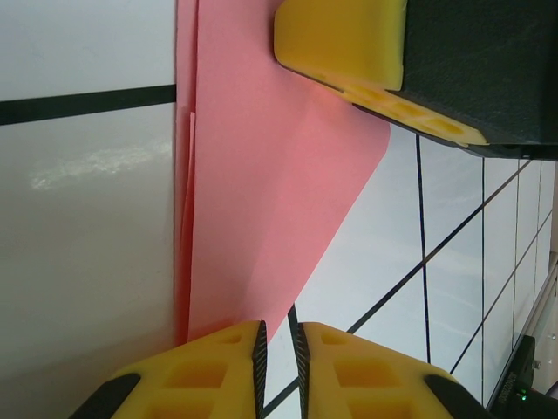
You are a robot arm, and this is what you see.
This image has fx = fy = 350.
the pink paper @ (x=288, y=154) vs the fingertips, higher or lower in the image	higher
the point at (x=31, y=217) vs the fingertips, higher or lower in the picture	higher
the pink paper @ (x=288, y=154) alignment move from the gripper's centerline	right: 2 millimetres, up: 40 millimetres
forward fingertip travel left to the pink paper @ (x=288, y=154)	36 millimetres
